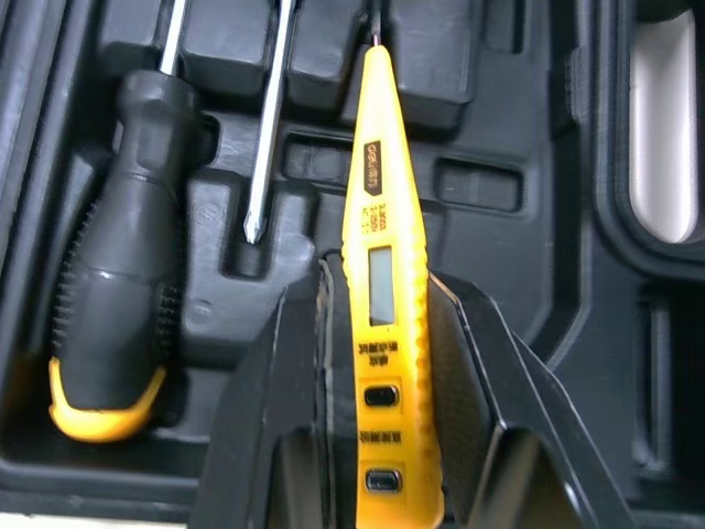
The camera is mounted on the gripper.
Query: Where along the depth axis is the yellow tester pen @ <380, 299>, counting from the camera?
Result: 8.5 cm
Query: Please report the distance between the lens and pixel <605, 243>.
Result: 10.5 cm
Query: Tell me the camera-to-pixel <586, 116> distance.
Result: 10.8 cm
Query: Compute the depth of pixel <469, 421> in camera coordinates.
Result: 6.3 cm
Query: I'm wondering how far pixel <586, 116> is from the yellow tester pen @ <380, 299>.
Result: 7.3 cm
